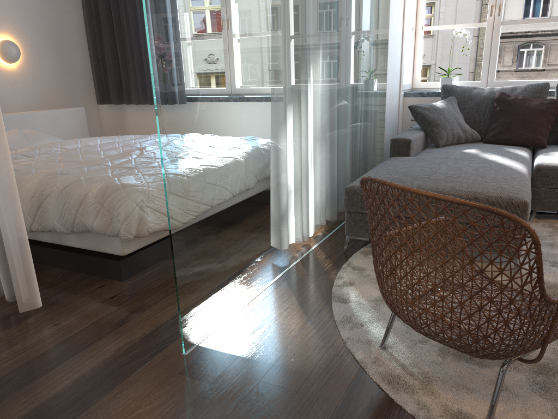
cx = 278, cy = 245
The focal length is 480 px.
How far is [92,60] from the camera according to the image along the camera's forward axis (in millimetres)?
5097

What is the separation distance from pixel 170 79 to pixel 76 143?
222 cm

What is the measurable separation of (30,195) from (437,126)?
9.51ft

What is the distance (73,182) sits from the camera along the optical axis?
8.24 ft

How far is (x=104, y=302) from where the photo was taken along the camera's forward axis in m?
2.37

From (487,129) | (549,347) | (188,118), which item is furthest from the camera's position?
(487,129)

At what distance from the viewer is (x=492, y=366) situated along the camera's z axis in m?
1.76

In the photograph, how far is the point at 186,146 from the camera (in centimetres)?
175

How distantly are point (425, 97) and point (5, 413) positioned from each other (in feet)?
13.6

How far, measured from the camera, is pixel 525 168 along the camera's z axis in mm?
3014

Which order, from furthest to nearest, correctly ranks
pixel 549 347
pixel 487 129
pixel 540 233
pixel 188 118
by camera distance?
pixel 487 129
pixel 540 233
pixel 549 347
pixel 188 118

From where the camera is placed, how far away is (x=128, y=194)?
243 cm

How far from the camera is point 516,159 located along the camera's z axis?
324 cm

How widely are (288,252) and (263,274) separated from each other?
0.95ft

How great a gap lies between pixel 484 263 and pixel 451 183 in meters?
0.48

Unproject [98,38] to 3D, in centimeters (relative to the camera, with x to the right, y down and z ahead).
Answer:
(-186, -214, 497)

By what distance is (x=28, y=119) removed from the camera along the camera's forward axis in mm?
4275

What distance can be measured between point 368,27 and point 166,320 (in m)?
2.49

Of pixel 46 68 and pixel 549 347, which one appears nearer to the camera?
pixel 549 347

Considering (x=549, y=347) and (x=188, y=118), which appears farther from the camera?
(x=549, y=347)

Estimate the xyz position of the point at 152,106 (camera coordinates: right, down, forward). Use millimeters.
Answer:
(-1350, -1481, 5135)

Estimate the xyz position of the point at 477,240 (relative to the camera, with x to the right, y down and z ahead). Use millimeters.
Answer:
(1047, -26, 2541)
